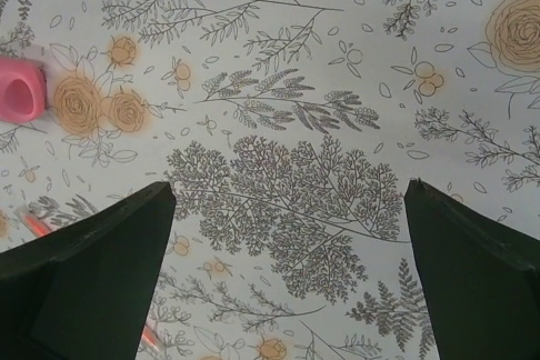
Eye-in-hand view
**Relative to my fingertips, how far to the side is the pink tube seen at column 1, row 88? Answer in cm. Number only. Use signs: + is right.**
-18.1

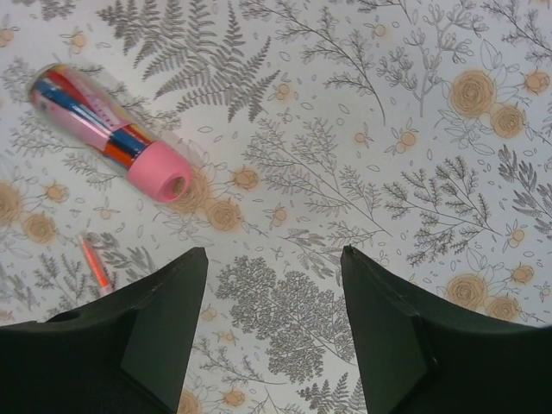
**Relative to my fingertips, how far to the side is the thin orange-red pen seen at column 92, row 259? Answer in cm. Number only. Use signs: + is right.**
-16.8

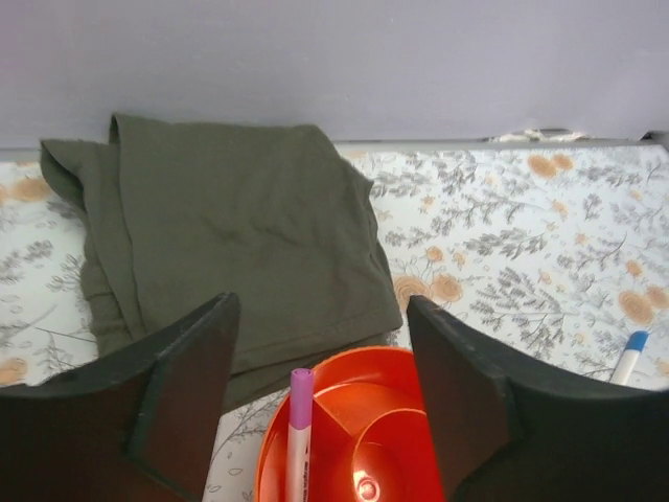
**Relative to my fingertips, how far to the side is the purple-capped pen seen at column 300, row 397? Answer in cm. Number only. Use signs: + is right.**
-1.2

